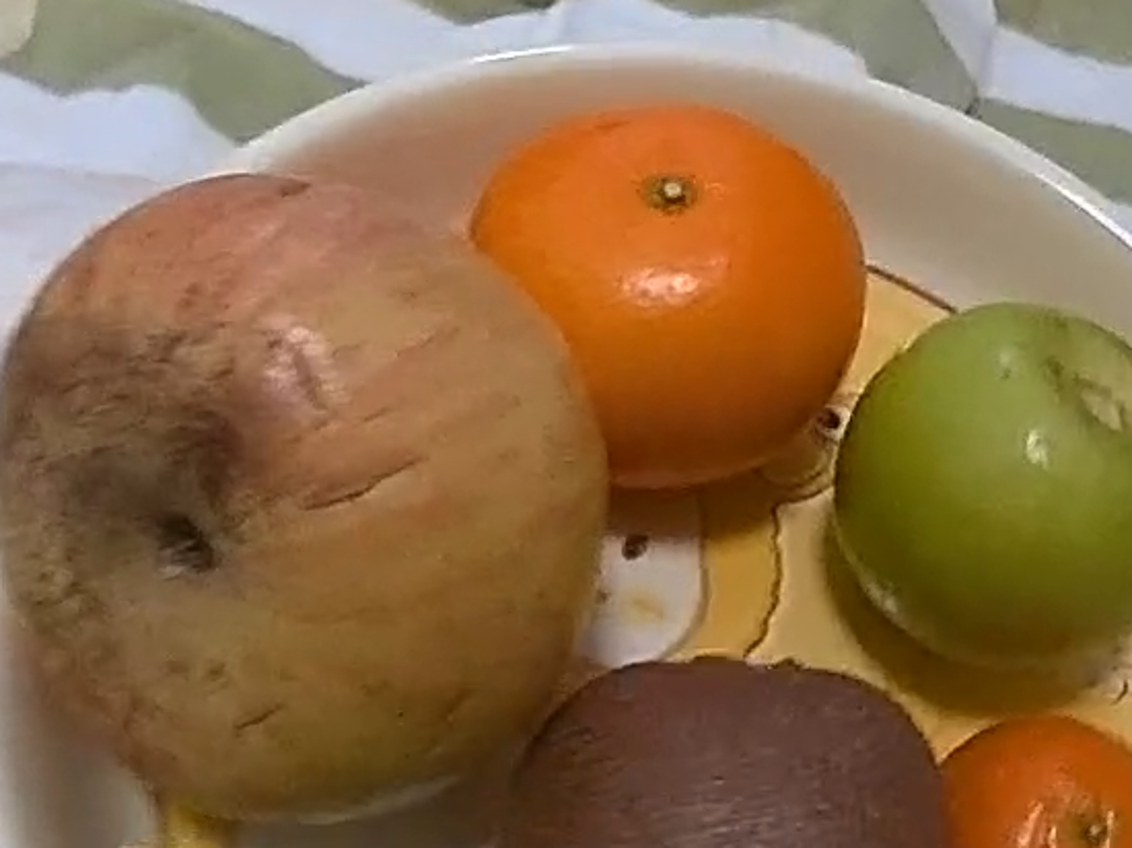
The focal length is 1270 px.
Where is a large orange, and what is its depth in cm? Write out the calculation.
Position in the image: (704, 278)
Edges: (596, 114), (787, 443)
Apparent size = sqrt((787 - 596)^2 + (443 - 114)^2) = 380 px
Real size: about 5.3 cm
Distance = focal length * real size / apparent size = 1270 * 5.3 / 380 = 17.7 cm
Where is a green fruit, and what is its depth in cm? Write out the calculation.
Position in the image: (1023, 474)
Edges: (911, 344), (1129, 633)
Apparent size = sqrt((1129 - 911)^2 + (633 - 344)^2) = 362 px
Real size: about 4.8 cm
Distance = focal length * real size / apparent size = 1270 * 4.8 / 362 = 16.8 cm
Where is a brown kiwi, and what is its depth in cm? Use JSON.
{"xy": [727, 844], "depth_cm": 12.6}
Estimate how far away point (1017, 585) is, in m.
0.157
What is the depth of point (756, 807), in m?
0.128
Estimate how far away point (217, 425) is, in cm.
10.9
